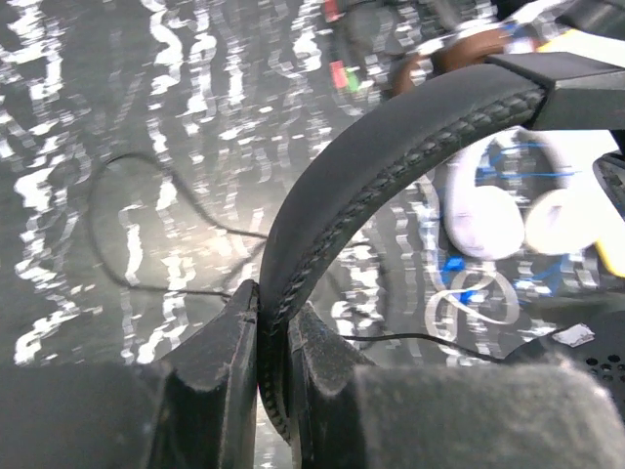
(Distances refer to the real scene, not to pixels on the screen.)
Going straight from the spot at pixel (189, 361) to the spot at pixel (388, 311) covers 46 centimeters.
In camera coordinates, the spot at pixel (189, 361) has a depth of 8 centimeters.
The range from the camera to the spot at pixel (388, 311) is 51 centimeters.
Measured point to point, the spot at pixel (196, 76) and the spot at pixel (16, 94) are 18 centimeters apart.
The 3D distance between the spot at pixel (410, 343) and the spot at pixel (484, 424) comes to 51 centimeters.
